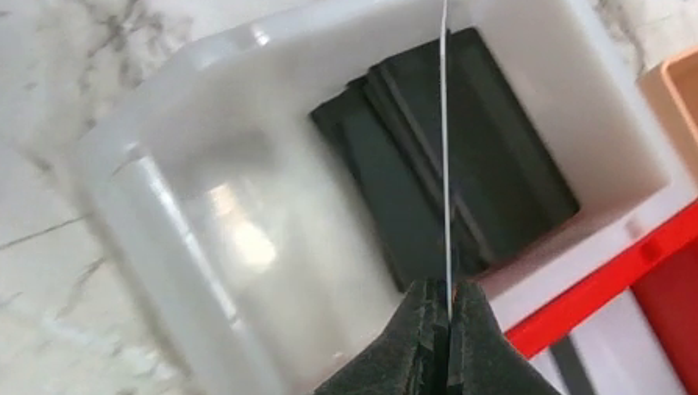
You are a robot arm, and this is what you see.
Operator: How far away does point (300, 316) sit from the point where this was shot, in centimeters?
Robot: Around 27.0 cm.
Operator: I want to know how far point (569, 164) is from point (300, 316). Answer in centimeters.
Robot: Around 12.6 cm.
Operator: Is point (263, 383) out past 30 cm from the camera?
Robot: No.
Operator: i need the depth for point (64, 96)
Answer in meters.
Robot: Around 0.274 m.
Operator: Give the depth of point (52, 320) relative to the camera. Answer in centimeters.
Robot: Around 25.5 cm.
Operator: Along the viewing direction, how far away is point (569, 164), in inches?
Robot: Around 10.9 in.
